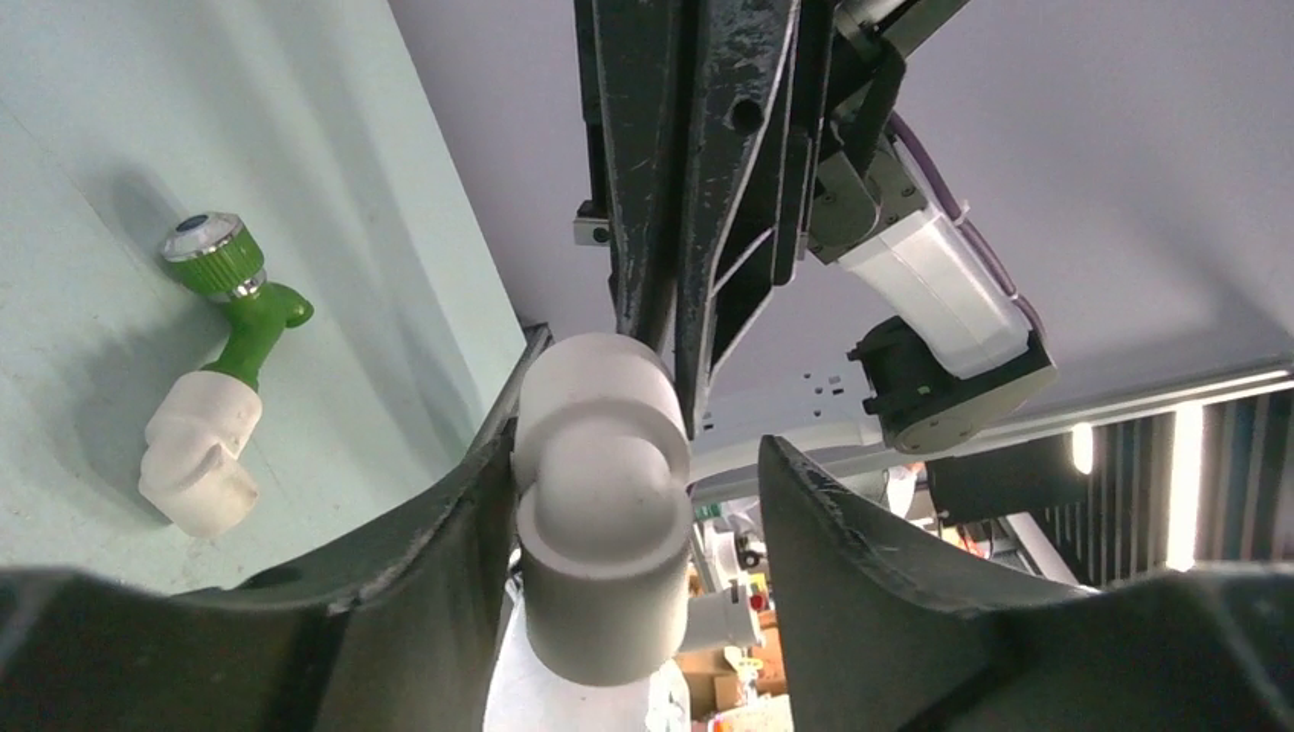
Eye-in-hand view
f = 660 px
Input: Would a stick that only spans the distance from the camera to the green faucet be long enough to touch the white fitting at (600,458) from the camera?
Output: yes
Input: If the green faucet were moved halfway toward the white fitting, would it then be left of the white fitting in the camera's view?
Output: yes
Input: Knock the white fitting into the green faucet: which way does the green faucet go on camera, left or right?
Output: left
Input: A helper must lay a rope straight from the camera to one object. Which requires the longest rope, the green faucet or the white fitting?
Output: the green faucet
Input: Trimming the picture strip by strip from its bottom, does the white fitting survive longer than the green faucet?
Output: no
